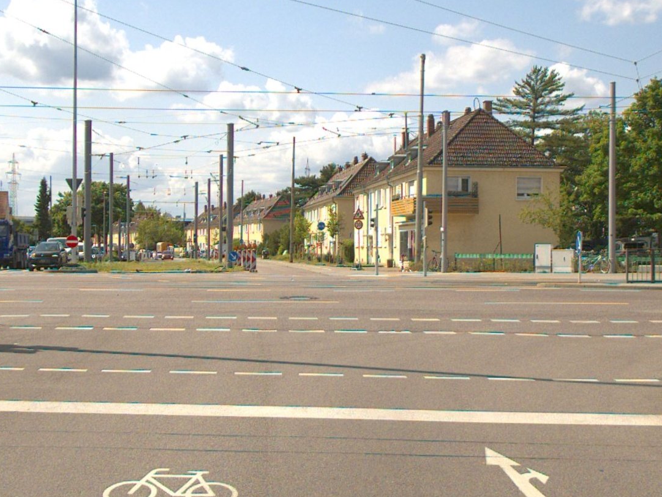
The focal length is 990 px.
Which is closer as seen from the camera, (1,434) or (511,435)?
(1,434)

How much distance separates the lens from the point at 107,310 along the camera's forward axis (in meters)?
17.9

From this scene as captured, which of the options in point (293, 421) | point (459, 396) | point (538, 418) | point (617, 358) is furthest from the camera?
point (617, 358)

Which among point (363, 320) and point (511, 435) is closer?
point (511, 435)

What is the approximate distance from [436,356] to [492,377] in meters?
1.68

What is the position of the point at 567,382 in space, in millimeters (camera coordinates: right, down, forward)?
(2566, 1380, 10752)

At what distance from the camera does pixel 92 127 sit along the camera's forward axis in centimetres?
5980

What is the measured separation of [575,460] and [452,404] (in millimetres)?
2111

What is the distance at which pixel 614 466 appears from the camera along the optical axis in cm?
695

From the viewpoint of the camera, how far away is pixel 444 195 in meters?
53.5

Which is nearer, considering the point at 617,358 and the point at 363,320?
the point at 617,358

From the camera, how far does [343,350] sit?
12936 millimetres

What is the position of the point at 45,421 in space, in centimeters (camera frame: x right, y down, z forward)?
(-229, 132, 793)

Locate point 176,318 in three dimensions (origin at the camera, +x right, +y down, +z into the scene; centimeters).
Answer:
(-259, 113, 1654)

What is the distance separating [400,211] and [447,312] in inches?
1884

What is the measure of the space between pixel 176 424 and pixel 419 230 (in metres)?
50.5

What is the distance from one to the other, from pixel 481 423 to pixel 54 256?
52081 millimetres

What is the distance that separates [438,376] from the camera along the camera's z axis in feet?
36.0

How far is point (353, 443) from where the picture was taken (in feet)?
24.4

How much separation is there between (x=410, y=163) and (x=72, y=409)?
6332 centimetres

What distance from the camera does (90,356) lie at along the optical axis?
11.9 metres

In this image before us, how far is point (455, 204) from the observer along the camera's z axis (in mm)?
62298

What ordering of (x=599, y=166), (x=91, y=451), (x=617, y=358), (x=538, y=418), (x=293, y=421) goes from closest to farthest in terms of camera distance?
(x=91, y=451)
(x=293, y=421)
(x=538, y=418)
(x=617, y=358)
(x=599, y=166)
